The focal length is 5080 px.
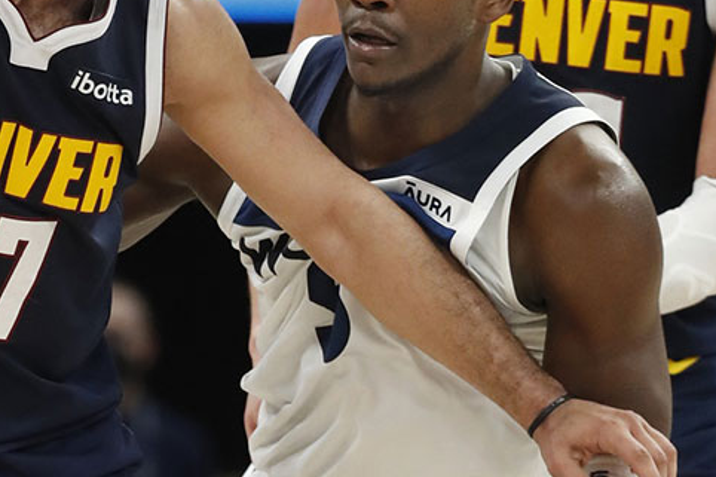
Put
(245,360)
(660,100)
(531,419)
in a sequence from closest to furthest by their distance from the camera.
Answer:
(531,419) < (660,100) < (245,360)

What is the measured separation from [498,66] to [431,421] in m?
0.57

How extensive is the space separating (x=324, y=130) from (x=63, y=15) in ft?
2.13

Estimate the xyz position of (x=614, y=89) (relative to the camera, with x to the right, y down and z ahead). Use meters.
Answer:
(0.42, -0.25, 8.41)

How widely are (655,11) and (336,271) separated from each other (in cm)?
124

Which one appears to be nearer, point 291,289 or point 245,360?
point 291,289

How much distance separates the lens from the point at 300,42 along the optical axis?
27.4 ft

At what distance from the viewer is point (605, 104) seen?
8.39 metres

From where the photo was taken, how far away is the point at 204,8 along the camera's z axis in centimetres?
749

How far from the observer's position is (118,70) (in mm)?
7274

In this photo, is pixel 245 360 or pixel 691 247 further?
pixel 245 360

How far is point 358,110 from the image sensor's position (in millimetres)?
7746

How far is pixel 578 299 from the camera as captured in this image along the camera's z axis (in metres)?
7.20

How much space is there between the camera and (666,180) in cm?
849

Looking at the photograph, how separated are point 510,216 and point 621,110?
1.09 metres

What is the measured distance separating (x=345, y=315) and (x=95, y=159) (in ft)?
1.82

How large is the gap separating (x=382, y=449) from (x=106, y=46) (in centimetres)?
75

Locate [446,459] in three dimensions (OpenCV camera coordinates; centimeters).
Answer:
(13, 33, 750)

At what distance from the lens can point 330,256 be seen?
7351mm

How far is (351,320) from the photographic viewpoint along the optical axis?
7601 mm

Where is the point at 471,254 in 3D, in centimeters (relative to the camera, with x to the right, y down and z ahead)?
(17, 2, 743)

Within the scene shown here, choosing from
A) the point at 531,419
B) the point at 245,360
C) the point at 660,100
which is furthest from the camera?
the point at 245,360
